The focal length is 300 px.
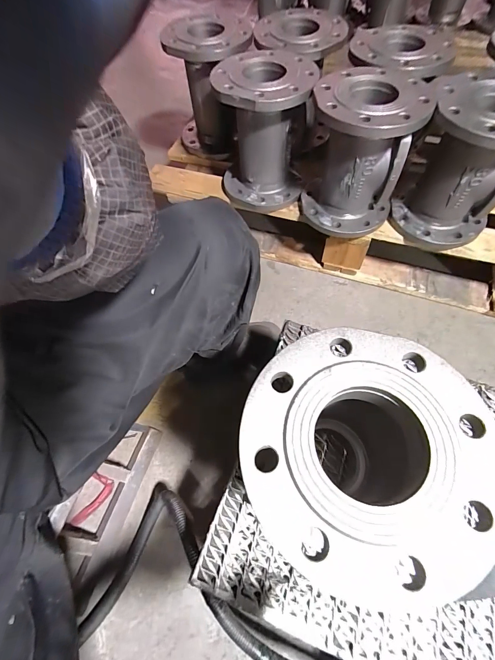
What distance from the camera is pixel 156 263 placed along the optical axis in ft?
0.909

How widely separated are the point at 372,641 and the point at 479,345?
0.623 m

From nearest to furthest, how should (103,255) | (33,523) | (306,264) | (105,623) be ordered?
(103,255), (33,523), (105,623), (306,264)

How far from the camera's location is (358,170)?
546mm

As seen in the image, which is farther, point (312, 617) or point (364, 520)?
point (312, 617)

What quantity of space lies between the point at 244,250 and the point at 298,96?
38.8 cm

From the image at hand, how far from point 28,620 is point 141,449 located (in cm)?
31.7

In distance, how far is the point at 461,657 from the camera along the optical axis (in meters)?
0.321

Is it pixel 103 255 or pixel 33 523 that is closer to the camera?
pixel 103 255

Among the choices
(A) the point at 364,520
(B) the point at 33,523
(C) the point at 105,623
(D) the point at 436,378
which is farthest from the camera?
(C) the point at 105,623

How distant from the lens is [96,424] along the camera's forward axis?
0.336 m

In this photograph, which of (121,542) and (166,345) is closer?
(166,345)

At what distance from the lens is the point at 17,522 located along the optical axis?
29.0 cm

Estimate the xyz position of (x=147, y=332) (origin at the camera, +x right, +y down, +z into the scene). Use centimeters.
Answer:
(-9.6, 0.2, 28.9)

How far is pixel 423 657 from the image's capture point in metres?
0.321

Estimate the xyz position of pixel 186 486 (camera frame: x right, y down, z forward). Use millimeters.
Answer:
(-123, 316, 596)

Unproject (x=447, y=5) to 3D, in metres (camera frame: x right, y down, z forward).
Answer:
(0.706, -1.142, 1.062)

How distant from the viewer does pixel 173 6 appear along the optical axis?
5.467ft

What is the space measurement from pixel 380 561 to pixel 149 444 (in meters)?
0.445

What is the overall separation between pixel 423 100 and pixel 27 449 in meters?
0.707

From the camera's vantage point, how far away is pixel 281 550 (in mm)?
376

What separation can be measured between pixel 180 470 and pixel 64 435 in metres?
0.349

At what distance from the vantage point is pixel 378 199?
0.623 meters
